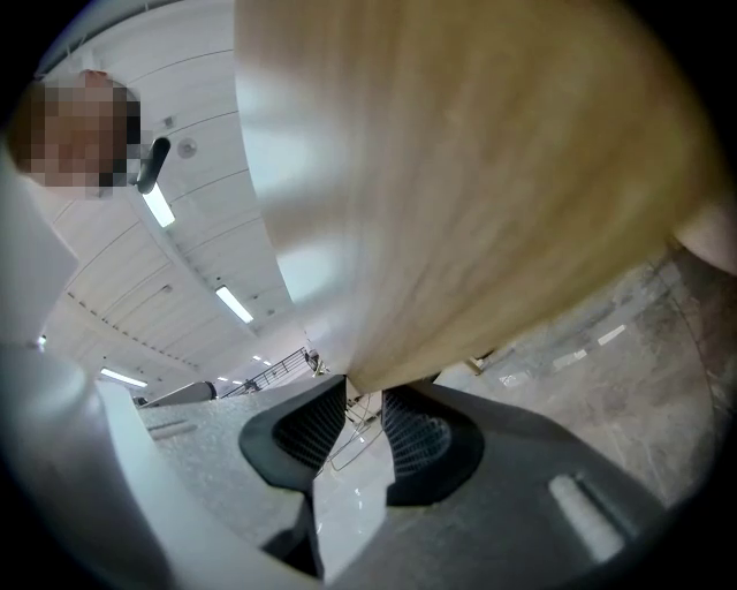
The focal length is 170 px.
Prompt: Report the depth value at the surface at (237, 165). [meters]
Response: 1.52

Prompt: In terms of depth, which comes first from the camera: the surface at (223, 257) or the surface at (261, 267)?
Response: surface at (223, 257)

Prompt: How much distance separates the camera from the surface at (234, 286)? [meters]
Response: 2.69

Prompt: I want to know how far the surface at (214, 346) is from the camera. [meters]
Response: 3.23

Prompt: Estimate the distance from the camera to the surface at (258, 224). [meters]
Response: 2.27

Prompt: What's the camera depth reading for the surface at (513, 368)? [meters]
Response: 0.55

